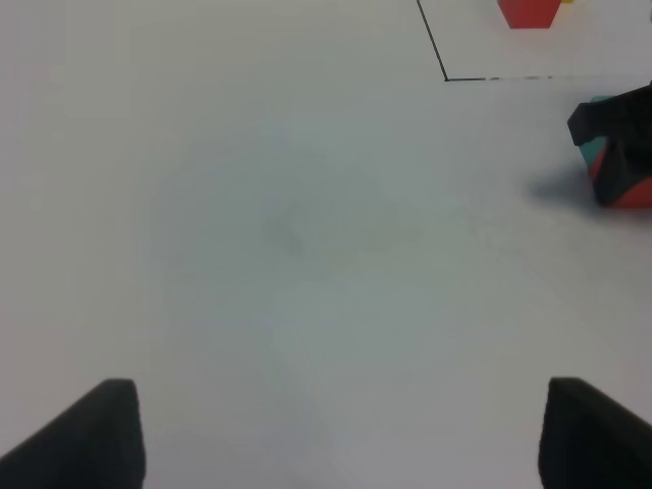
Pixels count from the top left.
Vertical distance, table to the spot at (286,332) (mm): 0
